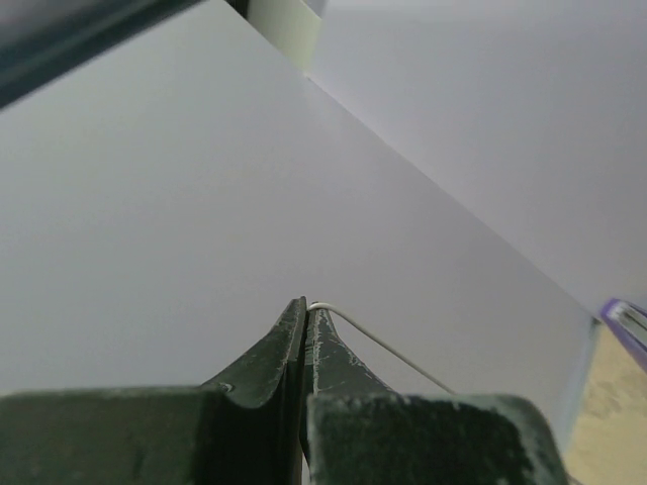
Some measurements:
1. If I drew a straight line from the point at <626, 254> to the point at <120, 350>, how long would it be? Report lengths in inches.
About 38 inches
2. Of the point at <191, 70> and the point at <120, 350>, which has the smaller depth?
The point at <120, 350>
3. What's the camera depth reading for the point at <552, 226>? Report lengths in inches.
About 33 inches
